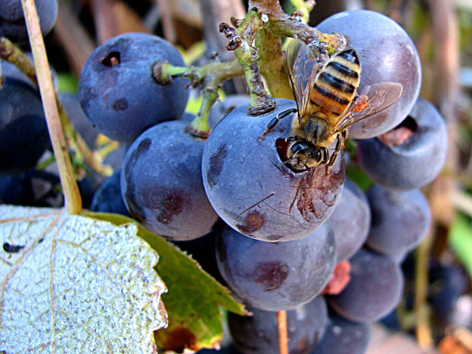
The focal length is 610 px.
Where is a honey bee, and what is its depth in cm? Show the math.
Position in the image: (327, 104)
Endpoints: (292, 168), (355, 52)
Size in pixels = √((355 - 292)² + (168 - 52)²) = 132 px
True size ≈ 1.5 cm
Distance = focal length × true size / size in pixels = 610 × 1.5 / 132 = 6.9 cm
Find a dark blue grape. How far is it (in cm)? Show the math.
Position in the image: (266, 178)
Endpoints: (212, 132), (318, 225)
Size in pixels = √((318 - 212)² + (225 - 132)²) = 141 px
True size ≈ 1.6 cm
Distance = focal length × true size / size in pixels = 610 × 1.6 / 141 = 6.9 cm
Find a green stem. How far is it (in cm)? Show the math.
Position in the image: (250, 59)
Endpoints: (248, 11), (261, 113)
Size in pixels = √((261 - 248)² + (113 - 11)²) = 103 px
True size ≈ 1.2 cm
Distance = focal length × true size / size in pixels = 610 × 1.2 / 103 = 7.1 cm
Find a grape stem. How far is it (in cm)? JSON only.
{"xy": [203, 79], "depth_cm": 7.9}
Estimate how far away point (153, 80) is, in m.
0.085
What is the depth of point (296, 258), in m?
0.080
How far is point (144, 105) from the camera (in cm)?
8.5
